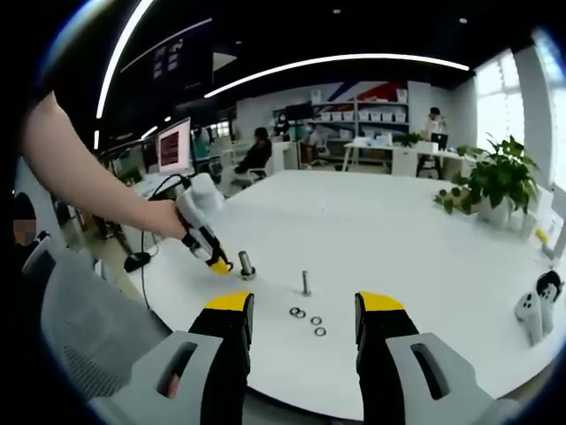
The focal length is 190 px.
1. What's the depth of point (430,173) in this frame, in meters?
3.441m.
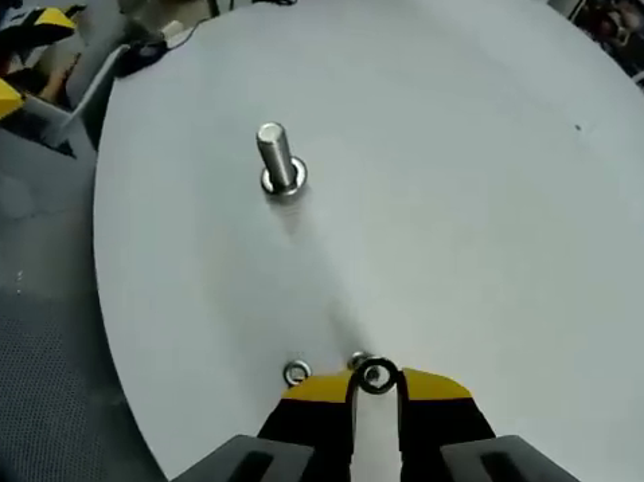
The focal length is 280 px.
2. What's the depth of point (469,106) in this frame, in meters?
0.249m.
